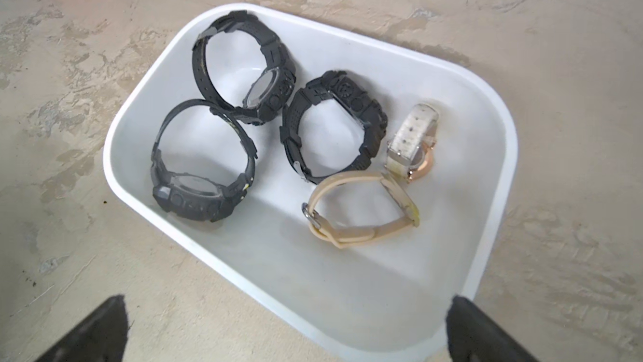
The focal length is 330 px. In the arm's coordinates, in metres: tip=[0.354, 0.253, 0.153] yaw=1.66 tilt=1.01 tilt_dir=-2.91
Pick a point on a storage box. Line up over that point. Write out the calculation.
Storage box: pixel (496, 149)
Where the gripper would land: (321, 329)
Gap right in the image ≈ 0.101 m
Gap up in the image ≈ 0.083 m
Image right, in the arm's axes = (cos(yaw), sin(yaw)) = (cos(1.66), sin(1.66)) = (-0.089, 0.996)
Image up, in the arm's axes = (-sin(yaw), cos(yaw)) = (-0.996, -0.089)
Move = gap right · image right + gap up · image up = 0.101 · (-0.089, 0.996) + 0.083 · (-0.996, -0.089) = (-0.092, 0.093) m
Goal = tip + move = (0.354, 0.253) + (-0.092, 0.093) = (0.262, 0.346) m
Length of the move = √((-0.092)² + 0.093²) = 0.131 m
Lined up already (within 0.02 m)? 0.131 ≥ 0.02, so no
